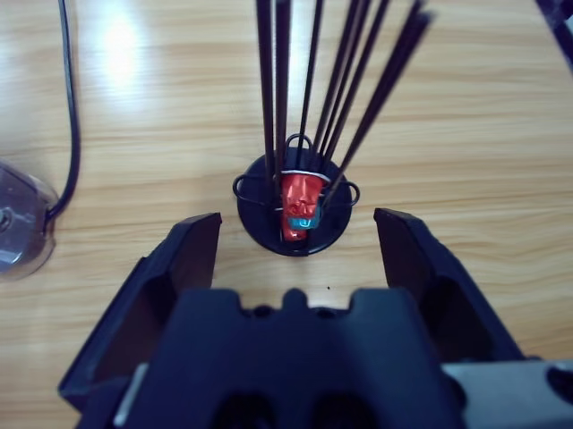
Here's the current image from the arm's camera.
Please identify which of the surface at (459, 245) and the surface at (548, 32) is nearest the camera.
the surface at (459, 245)
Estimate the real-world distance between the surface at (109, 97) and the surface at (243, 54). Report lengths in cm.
~15 centimetres
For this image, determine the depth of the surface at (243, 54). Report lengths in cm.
~30 centimetres
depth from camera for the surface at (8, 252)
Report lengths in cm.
~19 centimetres
